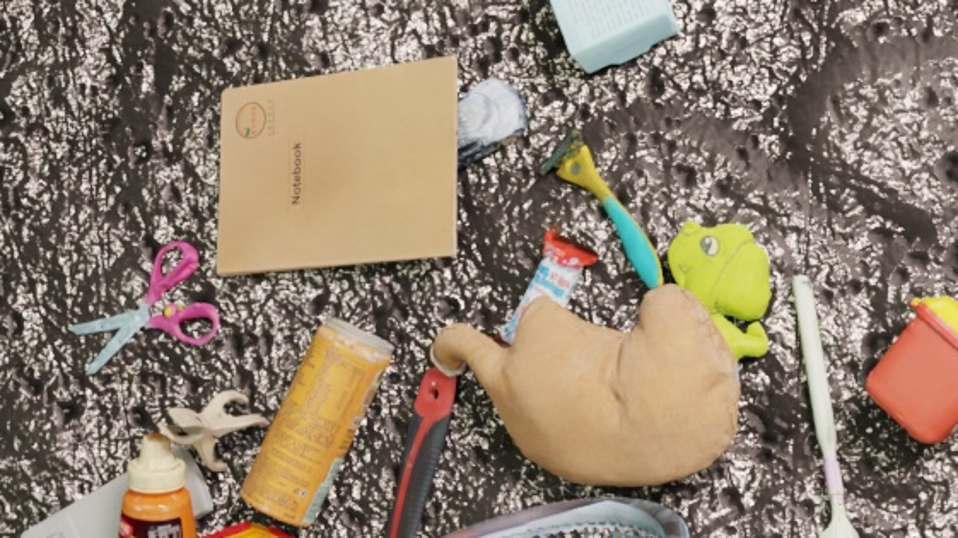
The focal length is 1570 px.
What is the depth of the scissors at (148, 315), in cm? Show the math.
Edge pixels: (85, 369), (220, 324)
Physical size parallel to the image plane ≈ 11.0 cm
Size in the image = √((220 - 85)² + (369 - 324)²) = 142 px
Distance = focal length · physical size / size in the image = 1570 · 11.0 / 142 = 121.6 cm
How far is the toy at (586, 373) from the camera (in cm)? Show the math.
Edge pixels: (435, 363), (721, 332)
Physical size parallel to the image plane ≈ 19.5 cm
Size in the image = √((721 - 435)² + (363 - 332)²) = 288 px
Distance = focal length · physical size / size in the image = 1570 · 19.5 / 288 = 106.3 cm
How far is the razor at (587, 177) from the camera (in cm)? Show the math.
Edge pixels: (546, 159), (662, 283)
Physical size parallel to the image plane ≈ 12.0 cm
Size in the image = √((662 - 546)² + (283 - 159)²) = 170 px
Distance = focal length · physical size / size in the image = 1570 · 12.0 / 170 = 110.8 cm
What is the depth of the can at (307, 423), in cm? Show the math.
Edge pixels: (361, 329), (272, 519)
Physical size parallel to the image plane ≈ 15.1 cm
Size in the image = √((361 - 272)² + (519 - 329)²) = 210 px
Distance = focal length · physical size / size in the image = 1570 · 15.1 / 210 = 112.9 cm
